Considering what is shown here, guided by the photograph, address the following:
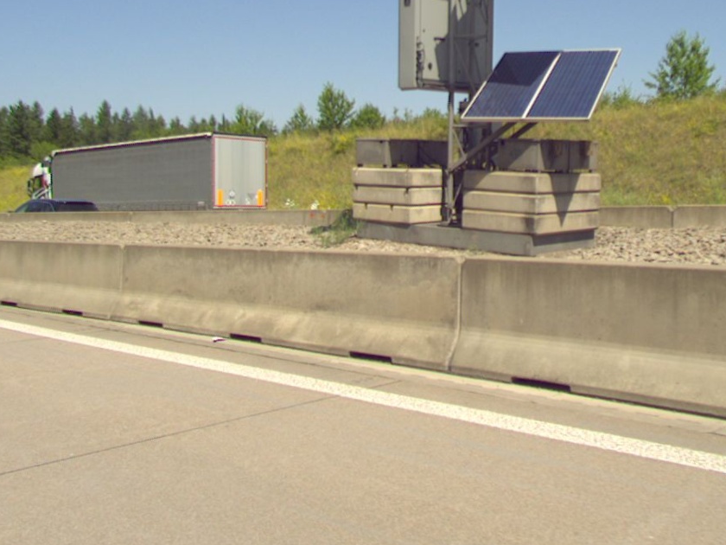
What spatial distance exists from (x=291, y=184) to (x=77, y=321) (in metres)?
21.2

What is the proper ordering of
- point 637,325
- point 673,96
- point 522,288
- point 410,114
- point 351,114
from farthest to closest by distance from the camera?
point 351,114 → point 410,114 → point 673,96 → point 522,288 → point 637,325

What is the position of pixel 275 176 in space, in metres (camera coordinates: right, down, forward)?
(-3.19, -3.47, 32.37)

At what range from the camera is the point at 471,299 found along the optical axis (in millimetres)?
7677

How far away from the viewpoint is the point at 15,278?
46.7ft

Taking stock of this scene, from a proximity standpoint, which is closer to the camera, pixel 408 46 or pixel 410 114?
pixel 408 46

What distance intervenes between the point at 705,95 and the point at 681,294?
120 feet

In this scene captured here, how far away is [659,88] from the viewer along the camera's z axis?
1528 inches

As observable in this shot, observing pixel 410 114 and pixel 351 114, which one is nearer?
pixel 410 114

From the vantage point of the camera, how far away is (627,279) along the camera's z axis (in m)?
6.53

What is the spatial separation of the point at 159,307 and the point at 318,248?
2.26 metres

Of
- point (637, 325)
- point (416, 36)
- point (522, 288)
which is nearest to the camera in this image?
point (637, 325)

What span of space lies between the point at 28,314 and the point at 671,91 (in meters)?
33.0

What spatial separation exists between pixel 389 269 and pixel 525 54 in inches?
119

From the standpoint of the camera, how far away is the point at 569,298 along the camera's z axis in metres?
6.94

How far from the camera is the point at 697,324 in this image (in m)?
6.14

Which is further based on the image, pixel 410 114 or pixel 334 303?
pixel 410 114

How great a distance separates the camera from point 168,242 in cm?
1360

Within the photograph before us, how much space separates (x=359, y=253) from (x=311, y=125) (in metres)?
50.5

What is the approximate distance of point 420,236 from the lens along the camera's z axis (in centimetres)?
963

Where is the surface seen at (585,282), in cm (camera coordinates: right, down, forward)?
(179, 8, 679)

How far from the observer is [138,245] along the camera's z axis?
13886 mm

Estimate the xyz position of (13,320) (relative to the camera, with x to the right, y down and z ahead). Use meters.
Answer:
(-4.75, 0.61, 12.36)
